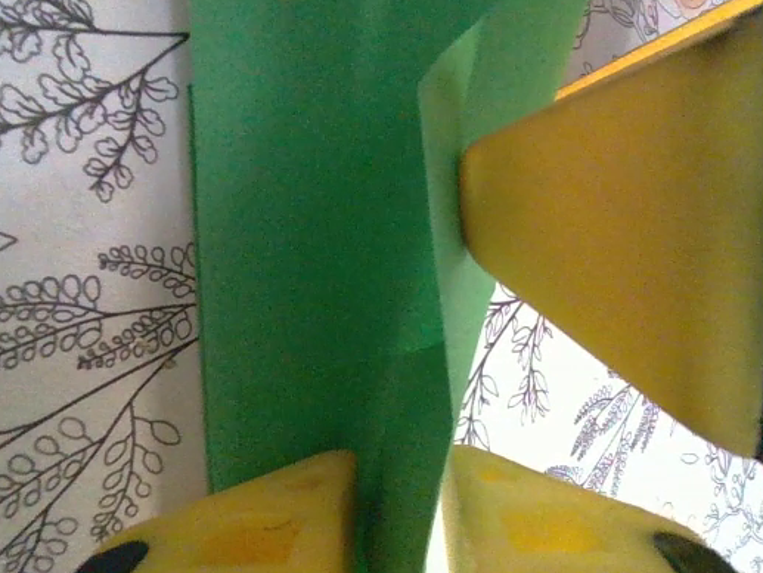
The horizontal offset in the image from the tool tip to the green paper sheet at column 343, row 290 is 0.9 centimetres to the left.
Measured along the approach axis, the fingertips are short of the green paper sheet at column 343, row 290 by 1.3 centimetres.
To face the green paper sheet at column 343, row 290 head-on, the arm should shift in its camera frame up.
